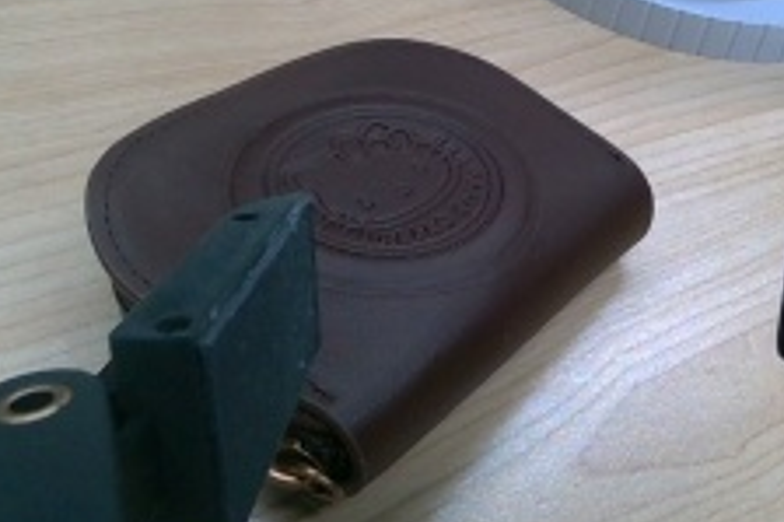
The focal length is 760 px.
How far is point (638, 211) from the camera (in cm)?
17.4
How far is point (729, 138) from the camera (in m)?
0.235
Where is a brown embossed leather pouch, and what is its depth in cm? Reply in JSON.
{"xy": [481, 204], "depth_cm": 15.7}
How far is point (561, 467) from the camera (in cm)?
15.0
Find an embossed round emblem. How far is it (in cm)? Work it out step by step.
Position in the image: (400, 173)
Opposite edges: (264, 178), (498, 178)
Span in pixels = 498 − 264 = 234 px
Physical span ≈ 4.9 cm
Distance from the camera = focal length × physical span ÷ span in pixels = 760 × 4.9 ÷ 234 = 15.9 cm
